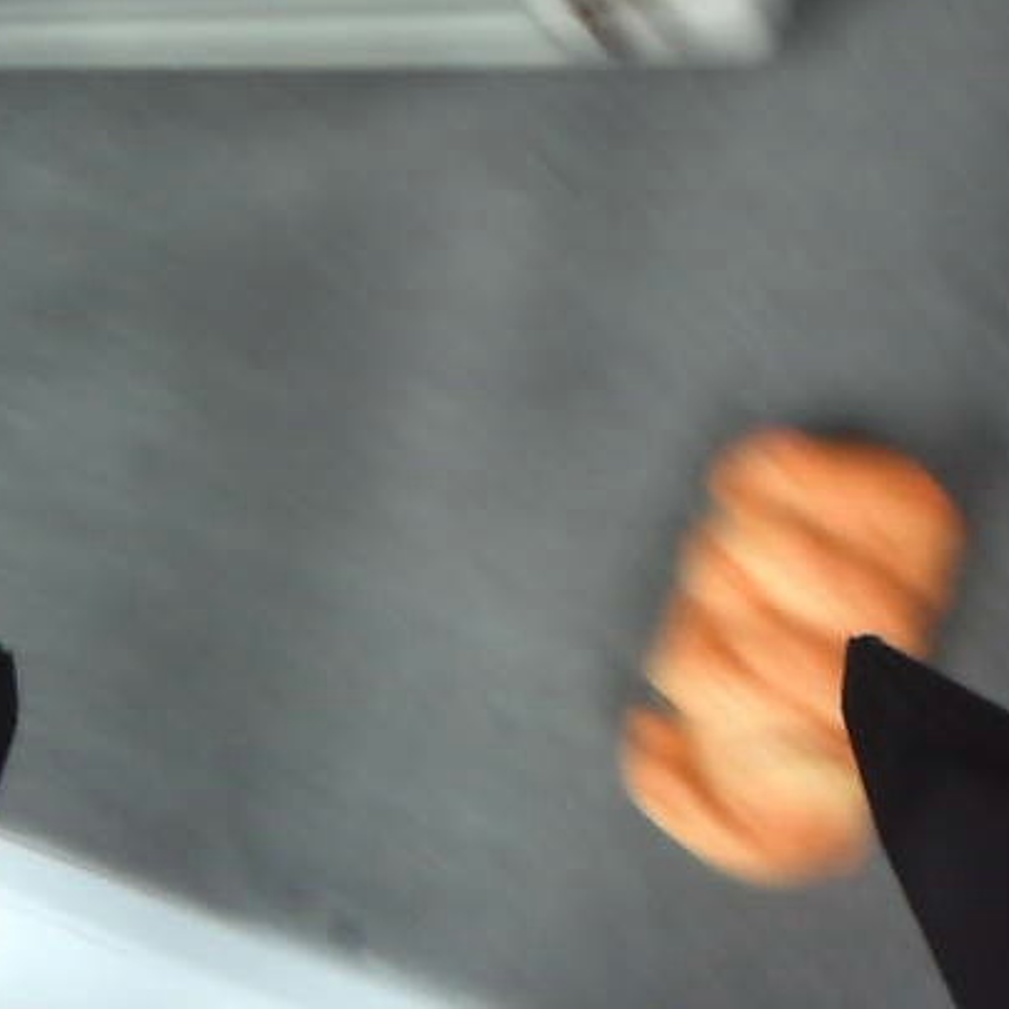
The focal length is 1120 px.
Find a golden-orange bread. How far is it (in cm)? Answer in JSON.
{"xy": [832, 540], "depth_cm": 26.9}
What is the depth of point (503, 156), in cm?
37.7
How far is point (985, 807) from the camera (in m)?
0.094
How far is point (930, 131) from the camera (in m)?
0.320
